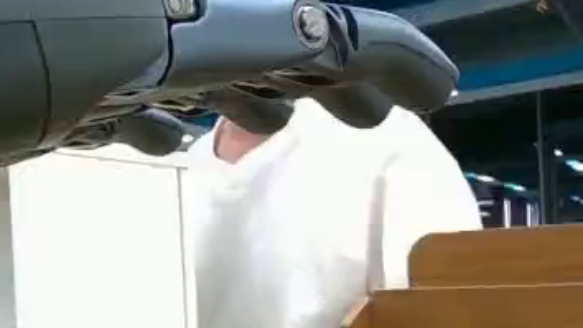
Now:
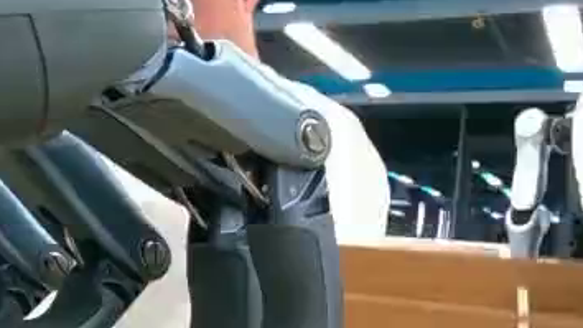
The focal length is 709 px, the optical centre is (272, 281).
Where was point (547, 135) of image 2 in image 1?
out of view
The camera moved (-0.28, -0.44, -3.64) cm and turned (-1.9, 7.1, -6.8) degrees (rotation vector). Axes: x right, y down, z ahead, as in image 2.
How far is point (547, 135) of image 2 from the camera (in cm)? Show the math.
In image 1: out of view, so can't triangulate
Estimated depth ≈ 161.7 cm
